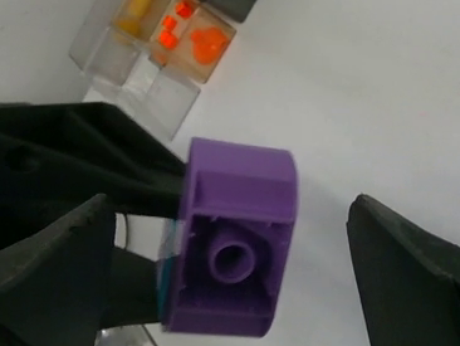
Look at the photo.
> Seen in this image, does the orange stud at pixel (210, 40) lie left or right of the gripper?
Left
> Does moving the gripper forward 60 centimetres result in the fingertips stopping short of the orange stud?
No
> The small purple brick at pixel (226, 245) is the goal: which vertical direction on screen gets the orange stud there?
Down
> Would you say the small purple brick at pixel (226, 245) is closer to the viewer than the orange stud, or farther from the viewer?
Closer
